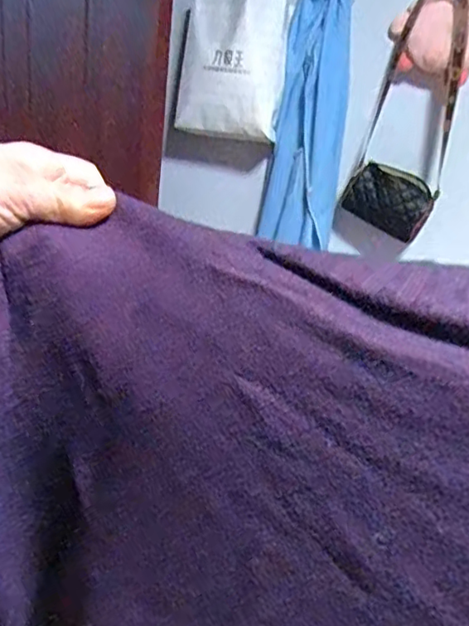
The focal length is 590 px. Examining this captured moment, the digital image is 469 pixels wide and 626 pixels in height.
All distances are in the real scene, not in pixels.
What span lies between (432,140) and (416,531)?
1.472m

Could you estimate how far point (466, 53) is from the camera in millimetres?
1464

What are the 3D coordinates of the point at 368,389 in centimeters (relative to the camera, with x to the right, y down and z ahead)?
(5.8, 3.4, 26.1)

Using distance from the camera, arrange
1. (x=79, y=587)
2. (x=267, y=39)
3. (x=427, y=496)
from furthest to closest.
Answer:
(x=267, y=39) → (x=79, y=587) → (x=427, y=496)

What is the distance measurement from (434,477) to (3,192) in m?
0.232

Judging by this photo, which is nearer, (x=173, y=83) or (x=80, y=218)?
(x=80, y=218)

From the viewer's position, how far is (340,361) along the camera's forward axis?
0.264 metres

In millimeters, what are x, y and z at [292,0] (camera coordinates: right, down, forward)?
(138, -762, 1511)

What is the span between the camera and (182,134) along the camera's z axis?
1.602 meters

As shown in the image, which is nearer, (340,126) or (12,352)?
(12,352)

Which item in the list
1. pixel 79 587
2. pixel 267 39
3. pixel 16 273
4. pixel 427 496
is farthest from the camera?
pixel 267 39

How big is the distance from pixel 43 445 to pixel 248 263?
0.502 feet

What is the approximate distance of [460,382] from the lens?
0.249 meters

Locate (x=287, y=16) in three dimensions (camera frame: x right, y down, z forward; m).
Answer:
(0.125, -0.724, 1.512)

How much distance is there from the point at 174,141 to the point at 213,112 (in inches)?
5.50

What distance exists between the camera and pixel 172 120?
1.635m

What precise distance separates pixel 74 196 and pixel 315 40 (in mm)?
1410

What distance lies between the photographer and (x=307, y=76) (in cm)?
154.8

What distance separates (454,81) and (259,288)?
4.685 feet

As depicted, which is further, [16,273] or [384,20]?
[384,20]

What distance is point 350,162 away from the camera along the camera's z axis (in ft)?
5.288

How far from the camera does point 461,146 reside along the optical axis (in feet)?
5.131

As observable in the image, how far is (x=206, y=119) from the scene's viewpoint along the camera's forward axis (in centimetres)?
155.8
